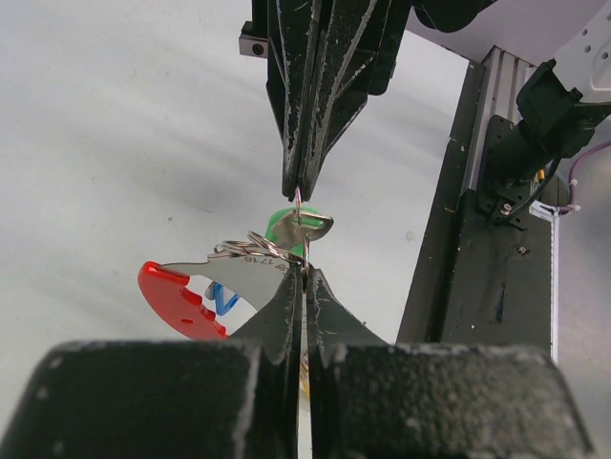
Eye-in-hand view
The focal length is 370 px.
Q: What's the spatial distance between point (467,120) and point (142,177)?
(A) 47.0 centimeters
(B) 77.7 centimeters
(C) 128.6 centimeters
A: (A) 47.0 centimeters
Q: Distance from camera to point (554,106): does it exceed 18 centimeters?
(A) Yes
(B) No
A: (A) Yes
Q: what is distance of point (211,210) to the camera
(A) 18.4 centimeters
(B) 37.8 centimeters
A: (B) 37.8 centimeters
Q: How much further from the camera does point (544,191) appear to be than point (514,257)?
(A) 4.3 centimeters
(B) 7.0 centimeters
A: (B) 7.0 centimeters
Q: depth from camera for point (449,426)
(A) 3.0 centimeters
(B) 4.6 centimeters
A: (A) 3.0 centimeters
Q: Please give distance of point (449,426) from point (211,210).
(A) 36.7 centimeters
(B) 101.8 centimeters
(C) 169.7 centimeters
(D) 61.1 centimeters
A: (A) 36.7 centimeters
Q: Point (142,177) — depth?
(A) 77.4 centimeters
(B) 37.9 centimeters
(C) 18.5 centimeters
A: (B) 37.9 centimeters
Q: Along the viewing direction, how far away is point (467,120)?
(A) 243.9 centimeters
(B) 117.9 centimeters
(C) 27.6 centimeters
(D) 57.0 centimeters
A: (D) 57.0 centimeters
